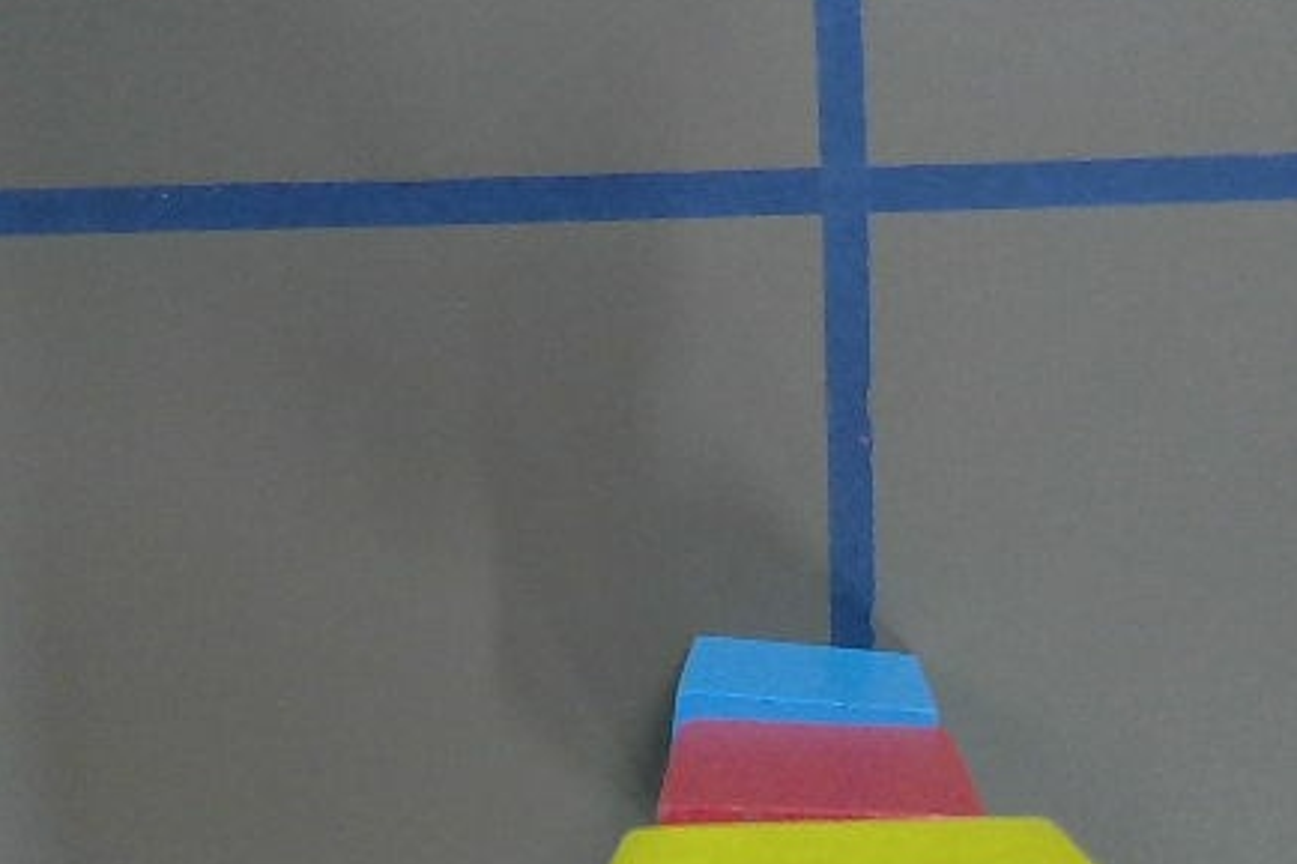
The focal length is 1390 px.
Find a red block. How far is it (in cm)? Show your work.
Pixel: (733, 769)
Opposite edges: (667, 771), (966, 771)
Size in the image = 966 - 667 = 299 px
Physical size ~ 4.9 cm
Depth = focal length * physical size / size in the image = 1390 * 4.9 / 299 = 22.8 cm
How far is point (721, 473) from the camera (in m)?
0.30
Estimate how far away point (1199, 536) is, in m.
0.30
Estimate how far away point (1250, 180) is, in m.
0.30
